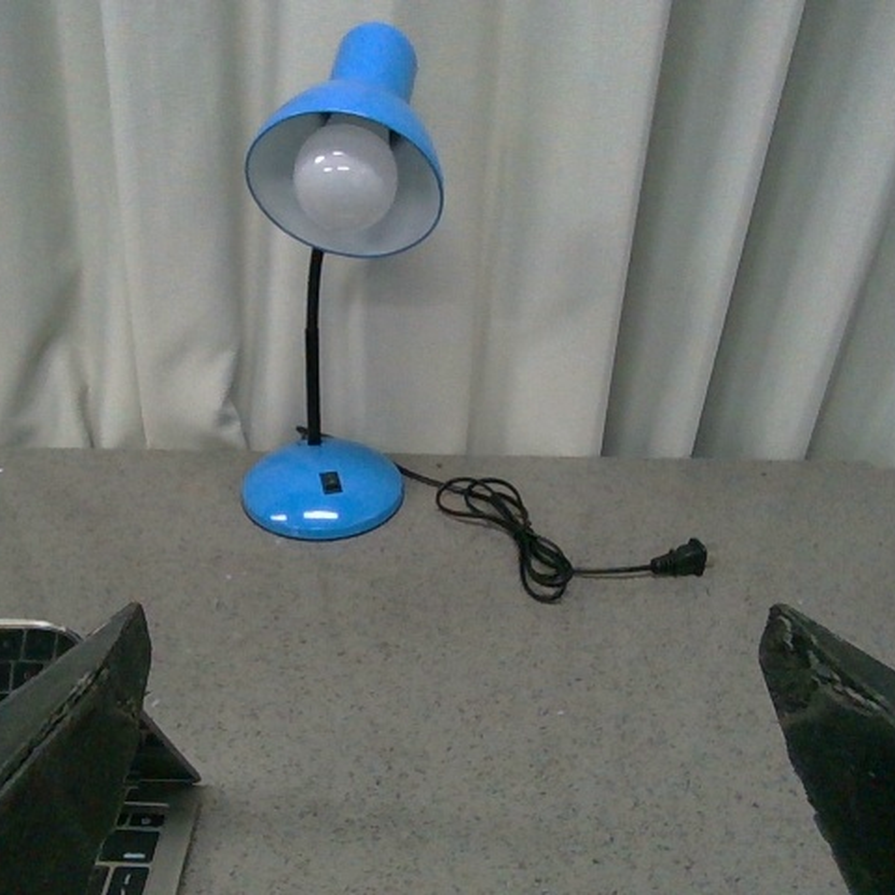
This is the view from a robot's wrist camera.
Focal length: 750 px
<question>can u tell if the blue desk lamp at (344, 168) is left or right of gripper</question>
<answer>The blue desk lamp at (344, 168)? left.</answer>
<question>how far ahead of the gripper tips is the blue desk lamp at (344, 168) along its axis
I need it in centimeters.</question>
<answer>Something like 34.6 centimeters.</answer>
